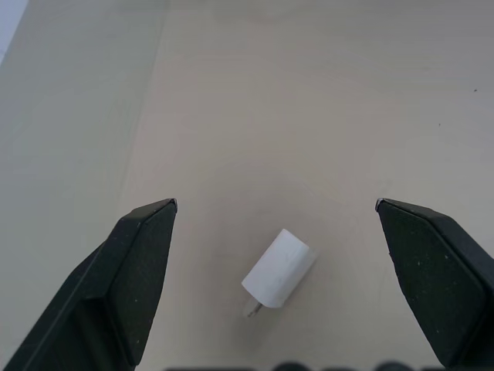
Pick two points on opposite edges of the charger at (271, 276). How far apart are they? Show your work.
True span ~ 2.9 cm
Edges: (255, 264), (292, 292)
Span in pixels = sqrt((292 - 255)**2 + (292 - 264)**2) = 46 px
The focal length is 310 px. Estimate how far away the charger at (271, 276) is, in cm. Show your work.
Distance from the camera = focal length * true span / span in pixels = 310 * 2.9 / 46 = 19.5 cm
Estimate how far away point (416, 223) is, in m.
0.08
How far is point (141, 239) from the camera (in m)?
0.07
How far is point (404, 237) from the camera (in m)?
0.09
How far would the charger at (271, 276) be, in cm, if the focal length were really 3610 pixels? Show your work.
Distance from the camera = focal length * true span / span in pixels = 3610 * 2.9 / 46 = 227.6 cm
